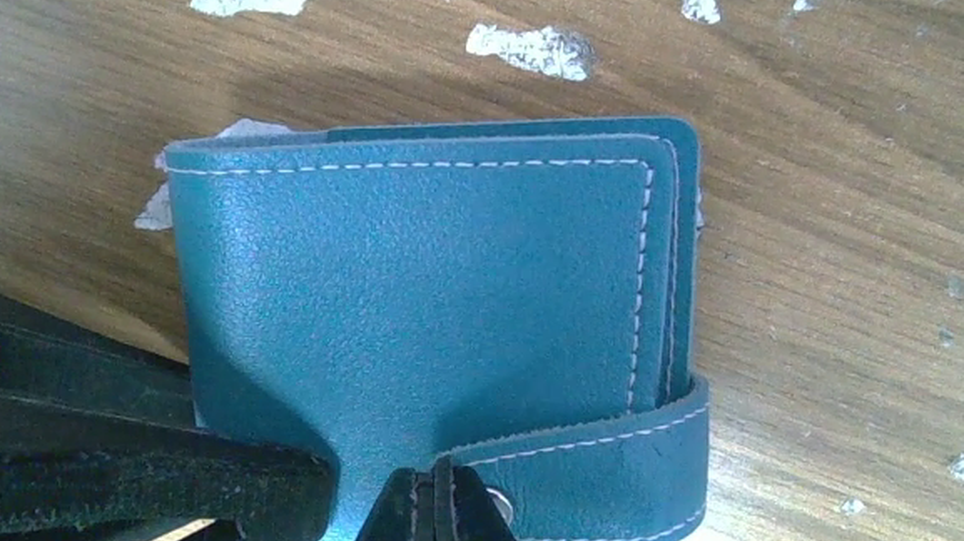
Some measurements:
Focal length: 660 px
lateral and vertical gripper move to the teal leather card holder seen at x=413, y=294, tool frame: 0.3 centimeters to the left / 2.9 centimeters up
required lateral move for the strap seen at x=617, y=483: Right
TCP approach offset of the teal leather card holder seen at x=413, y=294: 1.1 centimeters
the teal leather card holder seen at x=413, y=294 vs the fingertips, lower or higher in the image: Higher
